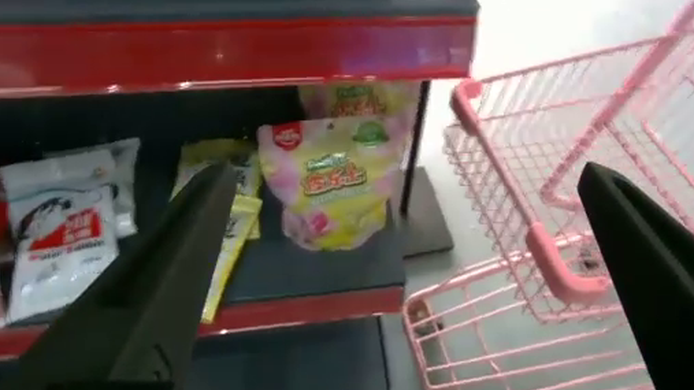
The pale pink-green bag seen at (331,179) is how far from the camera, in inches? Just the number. 21.8
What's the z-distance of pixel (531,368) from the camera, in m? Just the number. 0.998
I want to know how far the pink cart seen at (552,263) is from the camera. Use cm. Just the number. 39.2
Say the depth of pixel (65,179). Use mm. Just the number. 646
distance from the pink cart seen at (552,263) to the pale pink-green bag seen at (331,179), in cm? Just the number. 26.9
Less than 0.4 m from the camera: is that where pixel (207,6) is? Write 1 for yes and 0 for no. 1
